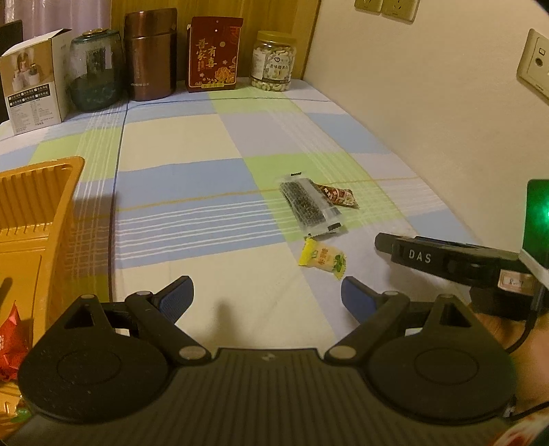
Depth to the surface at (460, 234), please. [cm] approximately 30.6 centimetres
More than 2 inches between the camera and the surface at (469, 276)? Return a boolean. true
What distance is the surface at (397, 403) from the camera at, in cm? approximately 3.9 centimetres
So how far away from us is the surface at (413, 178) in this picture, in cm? approximately 38.4 centimetres
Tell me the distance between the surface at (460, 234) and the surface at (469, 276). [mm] approximately 239 millimetres
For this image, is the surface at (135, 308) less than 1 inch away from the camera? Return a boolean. false
